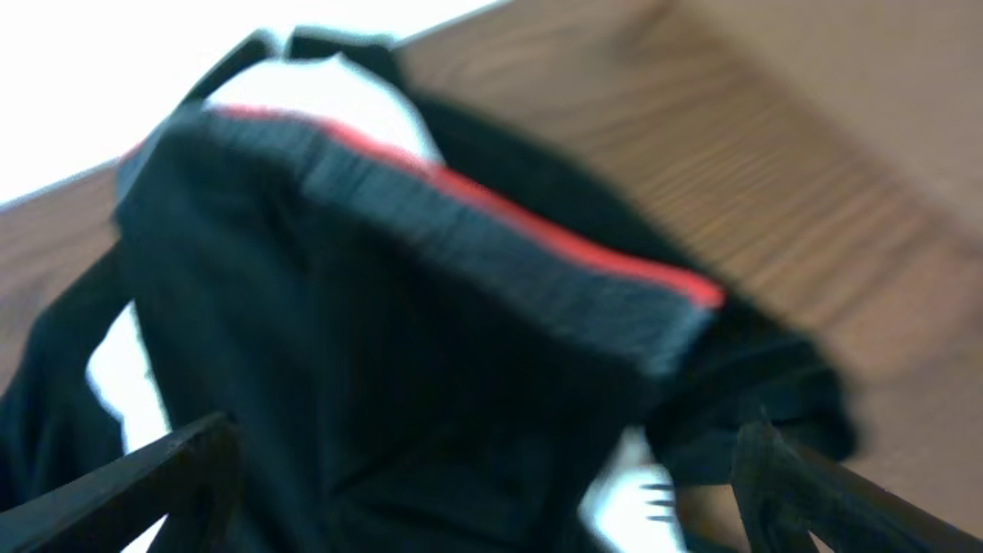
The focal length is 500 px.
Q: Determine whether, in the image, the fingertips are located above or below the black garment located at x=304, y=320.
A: Below
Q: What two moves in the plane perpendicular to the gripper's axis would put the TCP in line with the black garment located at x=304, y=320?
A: Left 7.9 centimeters and down 3.6 centimeters
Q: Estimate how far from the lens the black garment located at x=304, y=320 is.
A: 21.5 centimeters
